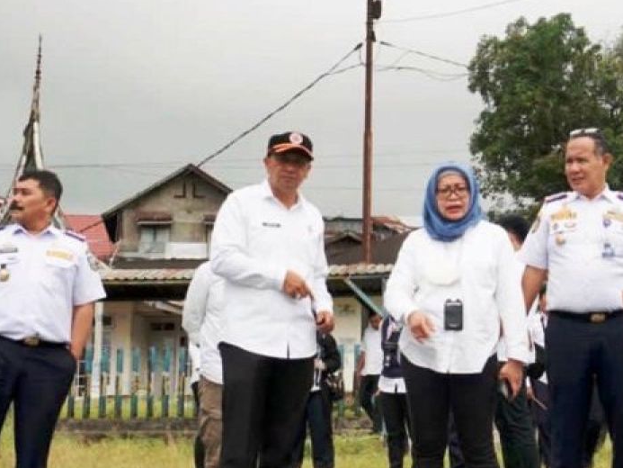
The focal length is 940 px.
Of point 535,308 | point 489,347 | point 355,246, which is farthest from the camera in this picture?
point 355,246

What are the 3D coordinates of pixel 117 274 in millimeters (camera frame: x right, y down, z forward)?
(-3517, 724, 16914)

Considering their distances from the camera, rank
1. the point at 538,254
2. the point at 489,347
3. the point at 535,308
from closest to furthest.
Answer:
the point at 489,347, the point at 538,254, the point at 535,308

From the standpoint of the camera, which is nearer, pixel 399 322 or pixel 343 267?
pixel 399 322

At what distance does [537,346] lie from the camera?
7880mm

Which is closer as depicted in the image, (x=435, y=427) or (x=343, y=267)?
(x=435, y=427)

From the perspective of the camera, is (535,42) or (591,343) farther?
(535,42)

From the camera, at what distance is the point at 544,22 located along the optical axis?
3883 cm

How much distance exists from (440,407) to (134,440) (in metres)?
10.0

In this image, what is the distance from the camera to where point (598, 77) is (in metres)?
37.7

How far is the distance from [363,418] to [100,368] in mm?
4337

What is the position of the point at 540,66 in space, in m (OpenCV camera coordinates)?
(9.08, -6.65, 38.56)

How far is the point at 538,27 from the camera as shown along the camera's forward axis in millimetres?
38742

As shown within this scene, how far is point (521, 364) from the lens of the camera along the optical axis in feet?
14.7

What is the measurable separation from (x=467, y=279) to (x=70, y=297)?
2.33 metres

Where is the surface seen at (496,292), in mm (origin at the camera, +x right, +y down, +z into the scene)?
(881, 283, 4569)

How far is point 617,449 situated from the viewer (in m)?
5.11

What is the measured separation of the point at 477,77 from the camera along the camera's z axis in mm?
40101

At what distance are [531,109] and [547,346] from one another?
34063 millimetres

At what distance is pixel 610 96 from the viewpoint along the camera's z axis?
124ft

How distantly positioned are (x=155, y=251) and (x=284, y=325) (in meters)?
32.2

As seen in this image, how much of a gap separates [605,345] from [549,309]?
1.25 feet

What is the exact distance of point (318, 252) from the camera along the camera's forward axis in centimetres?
479
